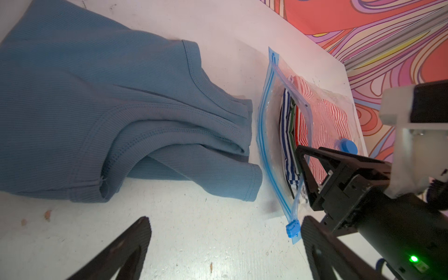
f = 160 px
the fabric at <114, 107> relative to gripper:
0.100 m to the left, 0.047 m up and 0.076 m forward
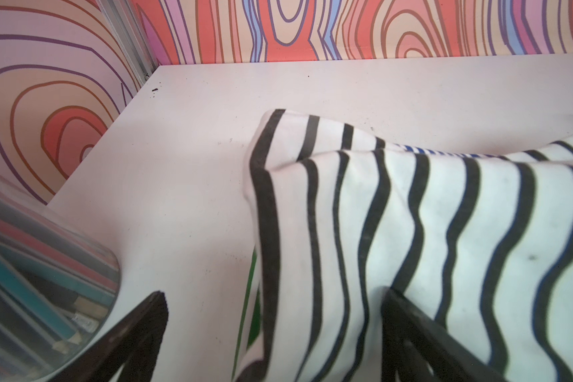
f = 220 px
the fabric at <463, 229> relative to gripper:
0.075 m to the right, 0.032 m up and 0.007 m forward
